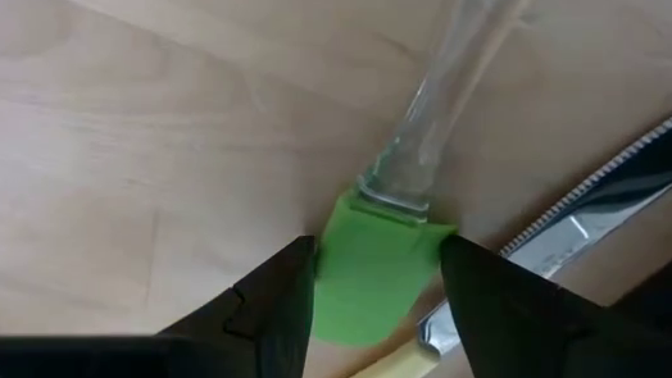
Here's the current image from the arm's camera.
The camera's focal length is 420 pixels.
Give the depth of the cream-handled knife at (593,215) relative to the camera. Answer in centimetres. Reply in plain English. Answer: 8.6cm, roughly.
I'd like to know the distance between the spot at (417,121) and the cream-handled knife at (593,215). Answer in centimetres. Reply in plain English. Answer: My estimate is 4.3cm.
how far apart the spot at (73,130) and the spot at (439,144)
Answer in centimetres. Reply in plain English. Answer: About 7.5cm.
I want to know how far the spot at (417,121) is from the camera. Answer in centimetres. Reply in plain English. Answer: Looks like 7.9cm.
